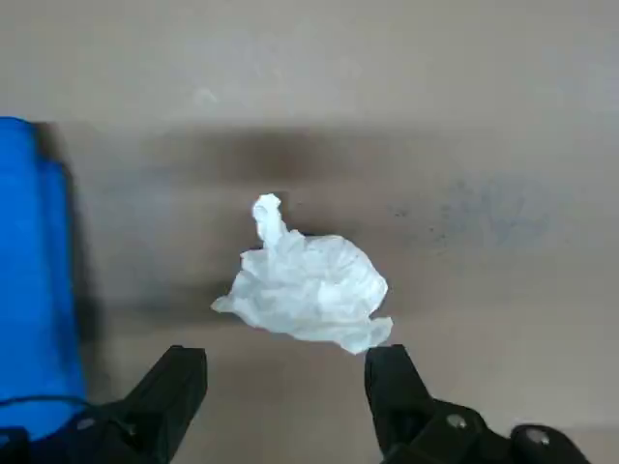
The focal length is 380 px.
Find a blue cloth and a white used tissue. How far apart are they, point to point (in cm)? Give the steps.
Blue cloth: at (40, 355), depth ≈ 19.5 cm
White used tissue: at (314, 289), depth ≈ 20.9 cm
Gap across the image ≈ 14.8 cm
Depth gap = 20.9 - 19.5 = 1.4 cm
Straight-line distance = √(gap across the image² + depth gap²) = √(14.8² + 1.4²) = 14.9 cm
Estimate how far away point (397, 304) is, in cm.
24.2
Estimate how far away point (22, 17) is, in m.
0.18
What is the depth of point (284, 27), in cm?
18.9
